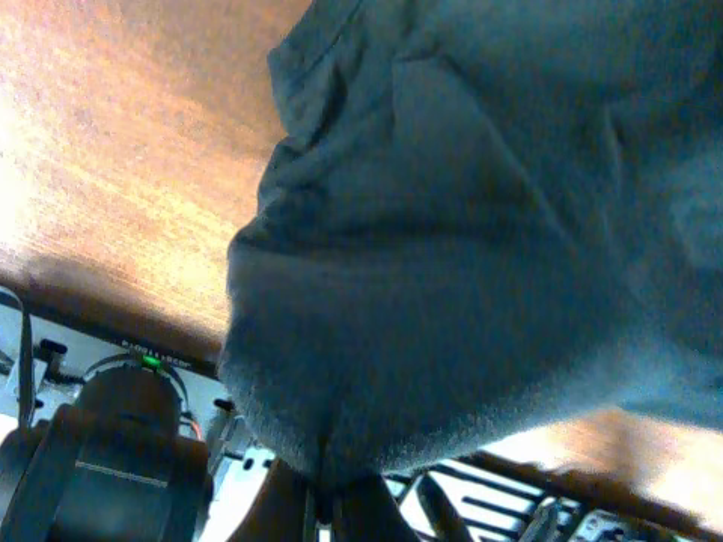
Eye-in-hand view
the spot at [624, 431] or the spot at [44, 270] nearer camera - The spot at [44, 270].
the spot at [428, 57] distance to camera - 30 cm.
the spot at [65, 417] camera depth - 18 cm.
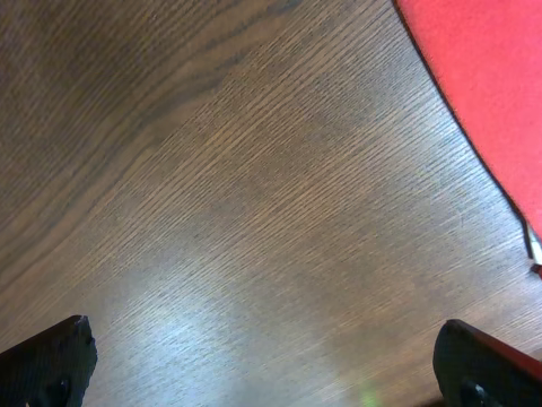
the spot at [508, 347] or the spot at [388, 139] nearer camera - The spot at [508, 347].
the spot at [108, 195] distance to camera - 21 cm.
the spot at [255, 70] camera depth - 18 cm.
